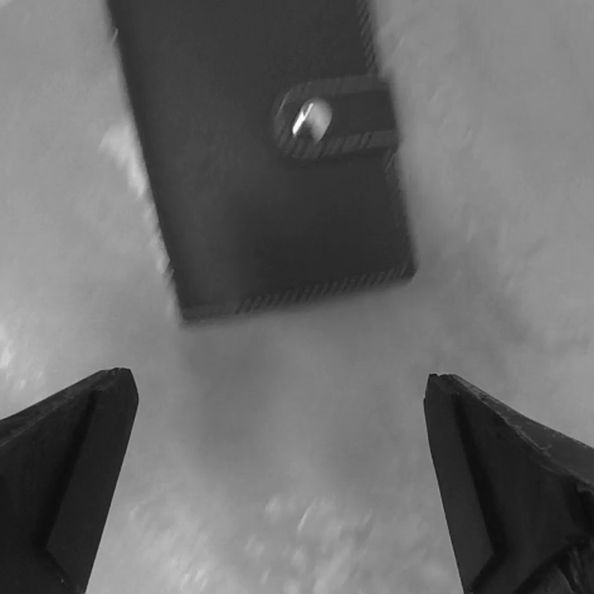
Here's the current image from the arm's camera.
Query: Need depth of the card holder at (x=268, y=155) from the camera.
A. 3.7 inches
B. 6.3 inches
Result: B. 6.3 inches
